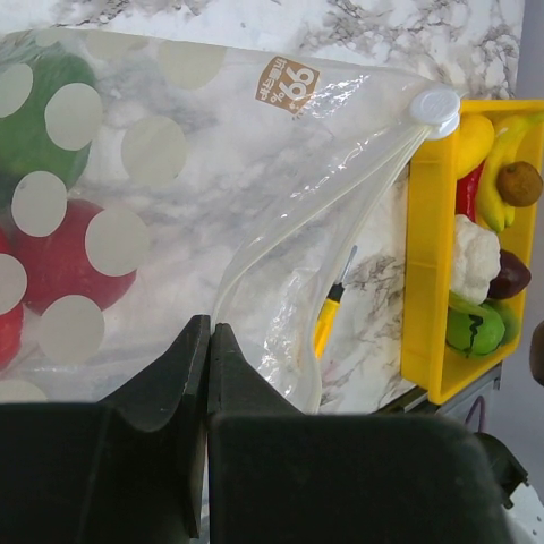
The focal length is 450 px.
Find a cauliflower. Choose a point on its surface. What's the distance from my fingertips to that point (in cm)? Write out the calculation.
Where the fingertips would meet: at (208, 333), depth ~ 14.9 cm
Cauliflower: at (475, 265), depth ~ 52.2 cm
Ahead = object depth - fingertip depth = 52.2 - 14.9 = 37.3 cm
Right of the fingertips ~ 30.0 cm
Down from the fingertips ~ -3.3 cm
Total distance = sqrt(ahead**2 + right**2 + down**2) = sqrt(37.3**2 + 30.0**2 + (-3.3)**2) = 48.0 cm
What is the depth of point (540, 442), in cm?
78.7
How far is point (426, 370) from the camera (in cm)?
57.5
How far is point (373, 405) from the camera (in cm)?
59.5
